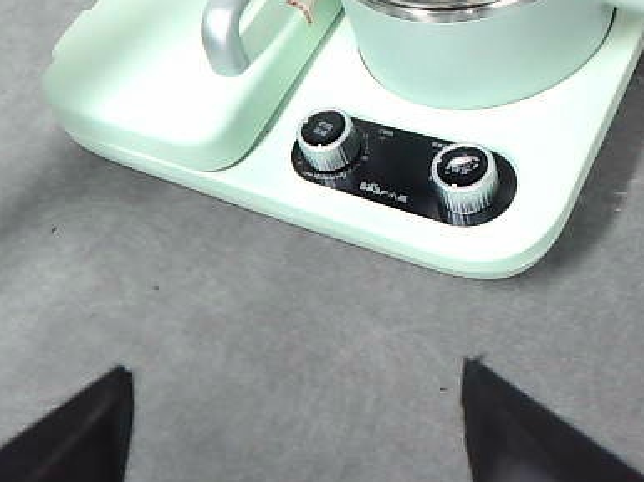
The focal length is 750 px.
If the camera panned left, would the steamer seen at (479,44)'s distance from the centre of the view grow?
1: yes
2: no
1: yes
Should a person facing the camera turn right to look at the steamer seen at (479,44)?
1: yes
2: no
2: no
